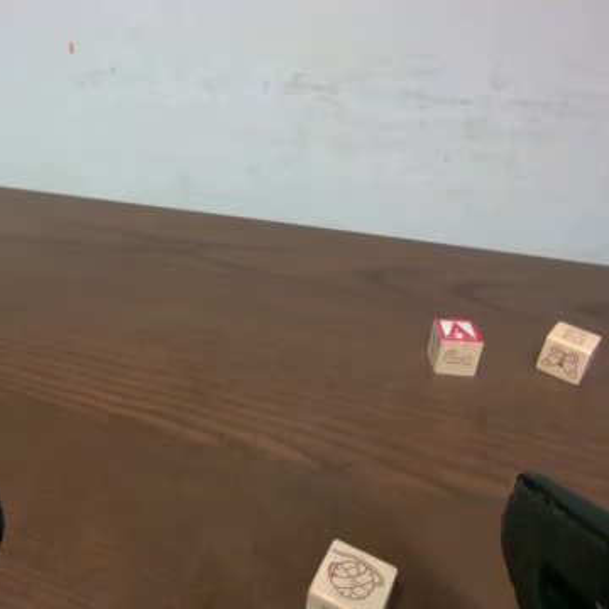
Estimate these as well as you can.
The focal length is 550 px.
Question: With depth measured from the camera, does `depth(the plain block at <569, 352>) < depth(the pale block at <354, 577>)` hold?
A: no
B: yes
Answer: A

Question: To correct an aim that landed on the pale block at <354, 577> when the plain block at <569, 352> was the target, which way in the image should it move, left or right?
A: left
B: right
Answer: B

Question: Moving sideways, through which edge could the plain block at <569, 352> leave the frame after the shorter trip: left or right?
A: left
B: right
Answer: B

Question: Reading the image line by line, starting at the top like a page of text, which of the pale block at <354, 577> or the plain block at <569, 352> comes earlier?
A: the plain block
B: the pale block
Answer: A

